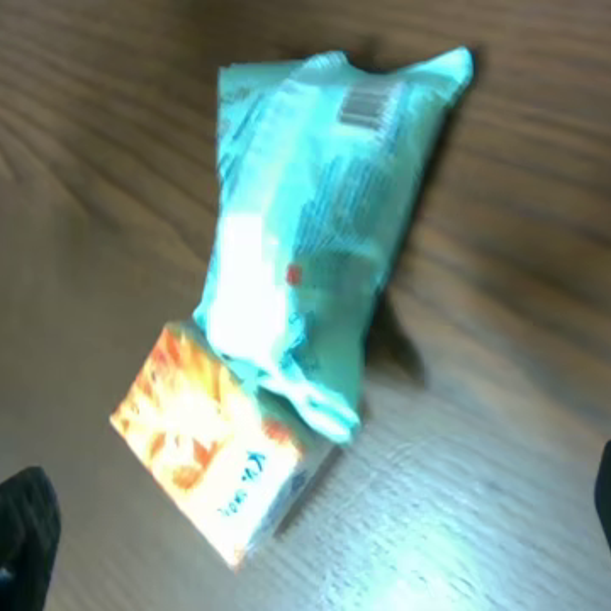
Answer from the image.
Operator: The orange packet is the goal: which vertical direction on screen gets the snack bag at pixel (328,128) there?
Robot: down
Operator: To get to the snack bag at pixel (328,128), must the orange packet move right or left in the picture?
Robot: right
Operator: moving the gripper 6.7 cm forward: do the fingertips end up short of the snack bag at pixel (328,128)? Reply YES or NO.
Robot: YES
